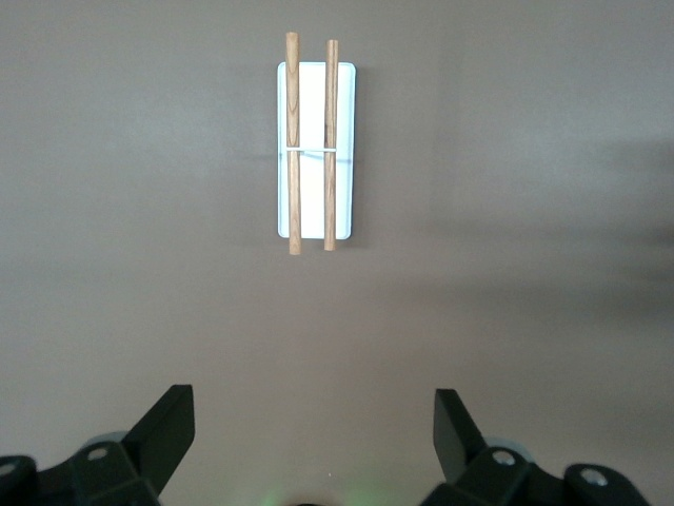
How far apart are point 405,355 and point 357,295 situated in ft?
0.41

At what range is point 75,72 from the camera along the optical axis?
56.7 cm

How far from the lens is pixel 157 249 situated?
2.018 feet

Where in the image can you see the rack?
[314,148]

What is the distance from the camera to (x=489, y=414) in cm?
65.7

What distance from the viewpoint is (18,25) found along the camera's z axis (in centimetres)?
55.6

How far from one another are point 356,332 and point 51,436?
54.8 cm

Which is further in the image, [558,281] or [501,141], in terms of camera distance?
[558,281]

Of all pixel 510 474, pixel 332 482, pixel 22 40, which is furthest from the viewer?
pixel 332 482

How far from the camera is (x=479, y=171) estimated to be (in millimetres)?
582

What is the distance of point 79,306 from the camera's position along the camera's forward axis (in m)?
0.64

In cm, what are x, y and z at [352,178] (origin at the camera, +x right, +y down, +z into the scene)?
(1.7, -11.2, 57.9)

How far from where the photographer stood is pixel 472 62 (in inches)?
21.78

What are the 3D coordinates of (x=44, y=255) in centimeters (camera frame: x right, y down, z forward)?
(-45.3, -0.3, 62.0)

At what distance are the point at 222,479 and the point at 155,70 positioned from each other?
65.5cm

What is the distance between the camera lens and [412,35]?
1.798ft

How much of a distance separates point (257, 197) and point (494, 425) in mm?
522

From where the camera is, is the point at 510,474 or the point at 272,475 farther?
the point at 272,475
